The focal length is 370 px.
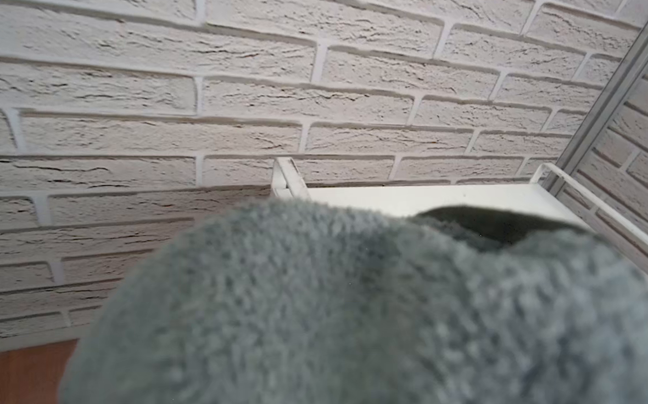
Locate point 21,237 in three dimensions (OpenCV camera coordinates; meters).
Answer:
(-0.358, 0.042, 0.450)

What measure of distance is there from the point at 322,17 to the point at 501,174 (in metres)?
0.471

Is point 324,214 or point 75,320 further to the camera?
point 75,320

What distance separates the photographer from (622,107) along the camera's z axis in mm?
678

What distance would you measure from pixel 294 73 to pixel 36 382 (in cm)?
48.1

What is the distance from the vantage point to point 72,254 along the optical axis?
19.15 inches

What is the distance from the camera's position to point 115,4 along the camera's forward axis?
36.2cm

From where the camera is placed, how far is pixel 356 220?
6.6 centimetres

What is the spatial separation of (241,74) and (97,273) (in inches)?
12.72

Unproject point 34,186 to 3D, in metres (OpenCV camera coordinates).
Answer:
(-0.318, -0.014, 0.423)

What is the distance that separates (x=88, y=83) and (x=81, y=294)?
28.9 centimetres

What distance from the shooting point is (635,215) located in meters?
0.659

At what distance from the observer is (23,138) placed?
1.292 ft

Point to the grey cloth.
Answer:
[365, 382]

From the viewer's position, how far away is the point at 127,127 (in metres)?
0.424

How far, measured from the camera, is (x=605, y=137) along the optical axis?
70.3cm

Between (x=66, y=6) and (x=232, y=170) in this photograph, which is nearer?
(x=66, y=6)

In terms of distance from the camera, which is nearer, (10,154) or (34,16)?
(34,16)
